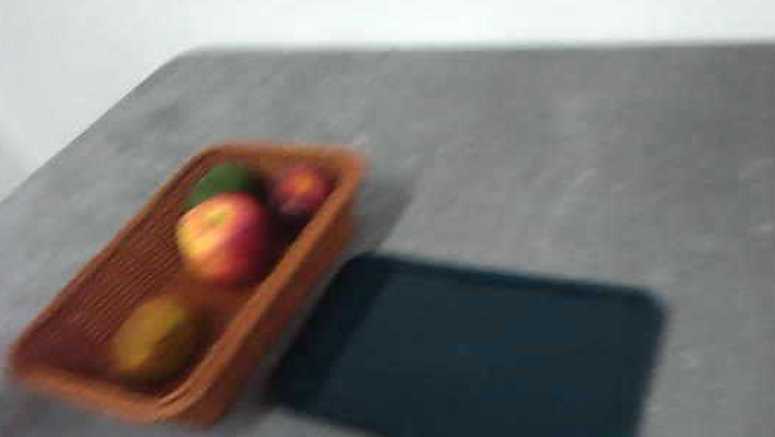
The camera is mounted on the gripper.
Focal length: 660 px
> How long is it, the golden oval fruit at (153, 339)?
I'd put the golden oval fruit at (153, 339) at 7.5 cm.
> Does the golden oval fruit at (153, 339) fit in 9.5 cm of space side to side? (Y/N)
Y
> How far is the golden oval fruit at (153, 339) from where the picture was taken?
Looks like 48.8 cm.
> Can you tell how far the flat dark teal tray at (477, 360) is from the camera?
The depth is 46.9 cm.
